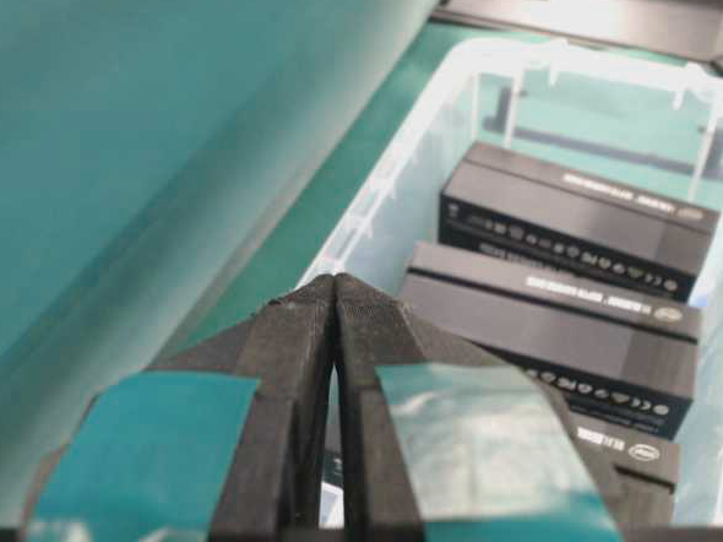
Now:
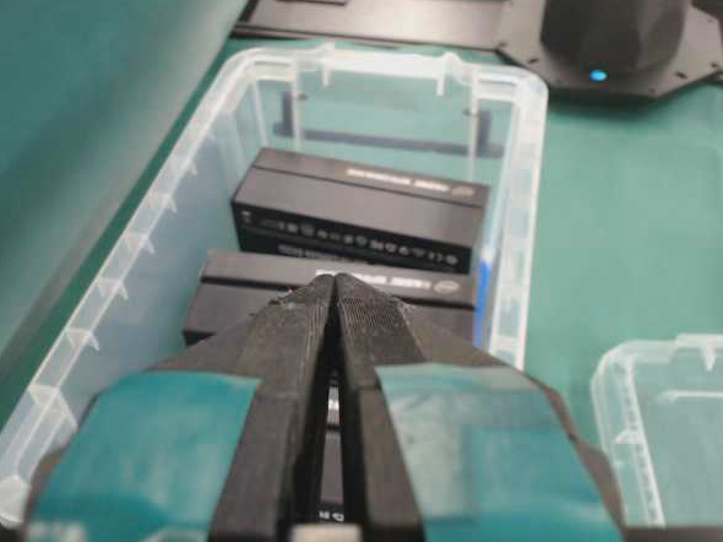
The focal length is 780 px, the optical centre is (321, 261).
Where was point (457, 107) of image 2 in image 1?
[688, 122]
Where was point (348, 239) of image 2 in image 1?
[559, 248]
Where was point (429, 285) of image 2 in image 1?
[649, 310]
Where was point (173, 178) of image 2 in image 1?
[395, 165]
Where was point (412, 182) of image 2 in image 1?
[634, 197]
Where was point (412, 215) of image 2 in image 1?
[631, 231]
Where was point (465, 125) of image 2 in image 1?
[695, 143]
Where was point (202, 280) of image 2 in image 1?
[408, 270]
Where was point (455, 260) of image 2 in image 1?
[674, 286]
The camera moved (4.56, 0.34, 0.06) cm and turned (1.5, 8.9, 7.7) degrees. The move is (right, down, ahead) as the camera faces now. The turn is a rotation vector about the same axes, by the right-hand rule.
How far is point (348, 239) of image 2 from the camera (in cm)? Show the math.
Same point in image 1: (559, 248)
Lens distortion: small
Without the rotation = (559, 248) rotated by (-1.5, -8.9, -7.7) degrees = (429, 246)
Shift in x = 429 - 348 = 81 px
Pixels from centre = 429 - 321 = 108 px
Depth = (focal length * move right - pixels from centre * move ahead) / shift = (780 * 4.56 - 108 * 0.06) / 81 = (3556.8 - 6.48) / 81 = 3550.32 / 81 = 43.8 cm
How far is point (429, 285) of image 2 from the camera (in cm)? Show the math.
Same point in image 1: (649, 310)
Lens distortion: small
Without the rotation = (649, 310) rotated by (-1.5, -8.9, -7.7) degrees = (519, 293)
Shift in x = 519 - 429 = 90 px
Pixels from centre = 519 - 321 = 198 px
Depth = (focal length * move right - pixels from centre * move ahead) / shift = (780 * 4.56 - 198 * 0.06) / 90 = (3556.8 - 11.88) / 90 = 3544.92 / 90 = 39.4 cm
